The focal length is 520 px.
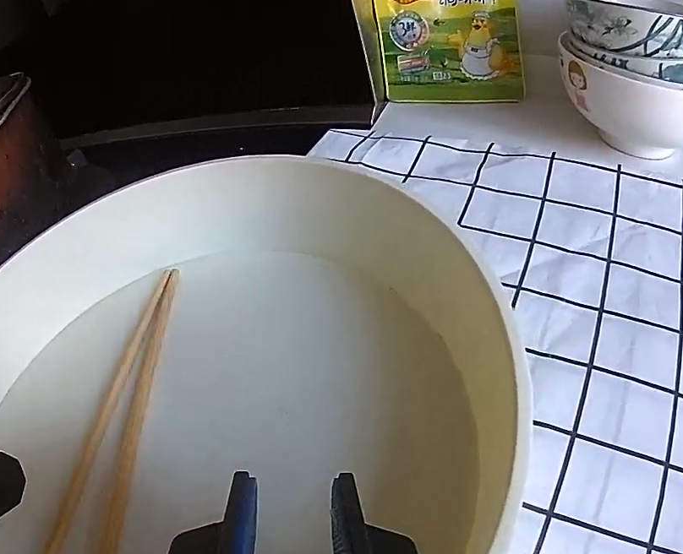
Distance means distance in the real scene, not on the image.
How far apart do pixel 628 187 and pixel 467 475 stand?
9.15 inches

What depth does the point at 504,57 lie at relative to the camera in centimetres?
41.3

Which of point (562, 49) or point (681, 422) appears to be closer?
point (681, 422)

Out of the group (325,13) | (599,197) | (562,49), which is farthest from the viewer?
(325,13)

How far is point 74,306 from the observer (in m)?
0.288

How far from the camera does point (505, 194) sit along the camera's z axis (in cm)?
32.7

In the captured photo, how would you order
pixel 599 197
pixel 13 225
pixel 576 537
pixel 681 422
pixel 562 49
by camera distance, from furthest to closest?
pixel 562 49 → pixel 599 197 → pixel 13 225 → pixel 681 422 → pixel 576 537

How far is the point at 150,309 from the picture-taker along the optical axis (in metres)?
0.271

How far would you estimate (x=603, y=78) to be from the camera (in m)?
0.304

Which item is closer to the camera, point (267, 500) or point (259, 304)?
point (267, 500)

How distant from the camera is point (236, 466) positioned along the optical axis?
0.655 ft

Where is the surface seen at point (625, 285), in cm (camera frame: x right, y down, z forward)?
(15.9, -0.2, 26.1)

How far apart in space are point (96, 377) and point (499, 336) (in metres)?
0.205

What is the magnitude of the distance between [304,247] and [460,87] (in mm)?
255

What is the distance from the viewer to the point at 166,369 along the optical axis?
245mm

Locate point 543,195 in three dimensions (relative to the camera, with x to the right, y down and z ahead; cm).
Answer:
(13.1, -5.7, 31.8)

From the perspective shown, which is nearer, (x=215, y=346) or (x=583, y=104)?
(x=215, y=346)

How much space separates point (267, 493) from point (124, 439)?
76mm

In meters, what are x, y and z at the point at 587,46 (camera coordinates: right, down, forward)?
(0.172, -0.168, 0.309)

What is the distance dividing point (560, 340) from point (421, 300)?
78mm

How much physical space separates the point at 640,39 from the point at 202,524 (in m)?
0.367

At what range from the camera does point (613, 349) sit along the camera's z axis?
0.767 ft

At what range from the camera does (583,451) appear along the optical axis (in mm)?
200
